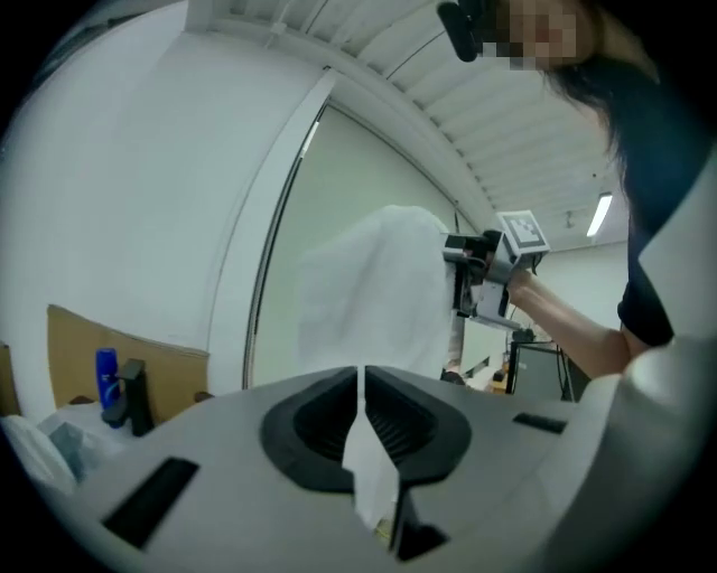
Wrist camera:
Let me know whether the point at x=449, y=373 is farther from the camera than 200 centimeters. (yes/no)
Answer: No.
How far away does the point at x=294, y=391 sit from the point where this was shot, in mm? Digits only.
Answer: 71
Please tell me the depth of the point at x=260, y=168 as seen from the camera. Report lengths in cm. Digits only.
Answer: 44.2
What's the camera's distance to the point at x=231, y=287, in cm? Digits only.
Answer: 37.6
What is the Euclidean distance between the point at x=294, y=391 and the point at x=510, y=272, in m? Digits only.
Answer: 0.231
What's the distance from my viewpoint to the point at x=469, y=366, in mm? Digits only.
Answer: 1816
